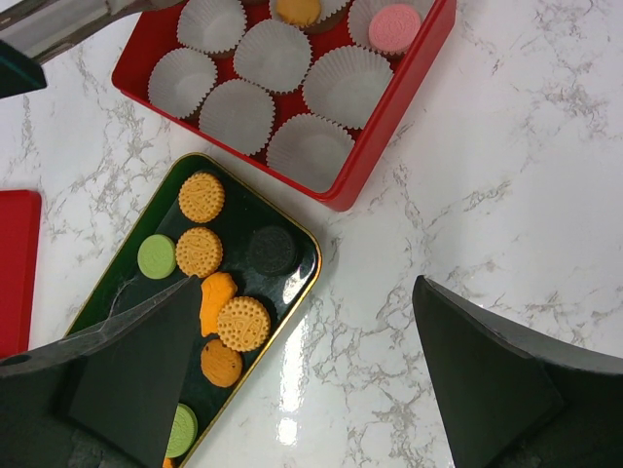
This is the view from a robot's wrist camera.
Suppose the tray located at [122, 288] gets flicked horizontally so it crosses the whole picture before leaving. Does it go right or left?
right
If a level laser beam moves upward across the image from its bottom, which of the orange cookie located at [221, 363] or the green cookie located at [157, 251] does it cross first?
the orange cookie
Suppose a hand presses on the camera-view right side of the green cookie located at [157, 251] and shoves it sideways; will the green cookie located at [157, 251] go away from the gripper or toward the gripper?
away from the gripper
In image coordinates where y increases downward, which object has the smaller y value: the green cookie located at [157, 251] or the pink cookie located at [394, 26]?
the pink cookie
Would the green cookie located at [157, 251] be cut away before the middle if you cropped the photo bit by bit from its left side?
yes
Ranked by vertical place in the image, with rank 1 nearest the top edge, which of the orange cookie located at [221, 363] or the pink cookie located at [394, 26] has the higher-numbered rank?
the orange cookie
